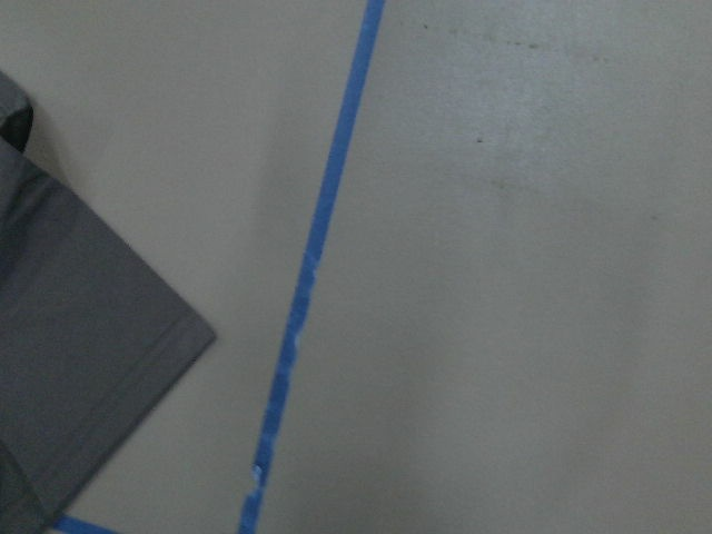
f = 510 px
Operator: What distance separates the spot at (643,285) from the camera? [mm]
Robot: 275 mm
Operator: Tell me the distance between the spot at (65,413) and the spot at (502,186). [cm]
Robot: 28.3 cm
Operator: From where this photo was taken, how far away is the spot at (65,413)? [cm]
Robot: 29.9 cm
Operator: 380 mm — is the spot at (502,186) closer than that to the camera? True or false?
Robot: true
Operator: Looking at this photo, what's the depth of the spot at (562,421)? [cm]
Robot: 27.3 cm
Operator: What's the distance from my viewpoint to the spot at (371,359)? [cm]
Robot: 28.5 cm
